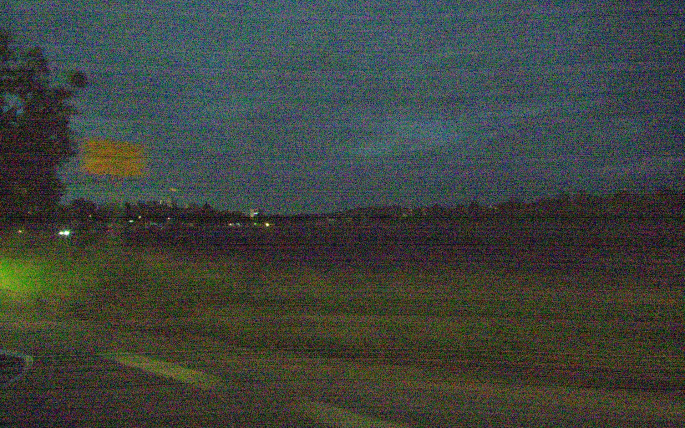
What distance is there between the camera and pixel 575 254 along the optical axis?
17.5 m

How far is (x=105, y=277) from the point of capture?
553cm

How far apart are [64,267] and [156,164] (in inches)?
97.1

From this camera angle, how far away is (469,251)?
21186mm

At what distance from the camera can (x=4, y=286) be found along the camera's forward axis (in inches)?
270

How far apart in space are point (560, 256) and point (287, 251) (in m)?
17.8

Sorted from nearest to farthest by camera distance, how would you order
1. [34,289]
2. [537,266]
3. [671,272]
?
[34,289], [671,272], [537,266]

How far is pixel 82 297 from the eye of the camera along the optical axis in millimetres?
5720

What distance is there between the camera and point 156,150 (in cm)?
674

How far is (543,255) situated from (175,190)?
17.3 metres

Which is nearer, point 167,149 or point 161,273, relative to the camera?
point 161,273

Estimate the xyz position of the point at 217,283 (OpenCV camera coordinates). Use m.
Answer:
(-1.98, 0.95, 5.52)

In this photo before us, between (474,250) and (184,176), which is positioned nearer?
(184,176)

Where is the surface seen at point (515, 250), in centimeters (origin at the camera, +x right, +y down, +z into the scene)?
(997, 169, 2021)

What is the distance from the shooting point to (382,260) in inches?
730

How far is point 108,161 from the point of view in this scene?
6350 millimetres

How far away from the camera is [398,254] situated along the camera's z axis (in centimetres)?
2149

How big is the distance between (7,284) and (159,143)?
4.05 meters

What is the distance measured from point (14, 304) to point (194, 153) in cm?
402

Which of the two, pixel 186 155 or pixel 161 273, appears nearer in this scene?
pixel 161 273

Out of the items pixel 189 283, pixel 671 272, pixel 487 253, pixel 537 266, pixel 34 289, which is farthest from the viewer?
pixel 487 253

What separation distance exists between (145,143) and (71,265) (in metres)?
2.54

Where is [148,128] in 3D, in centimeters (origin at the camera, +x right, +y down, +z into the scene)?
(-367, -167, 659)
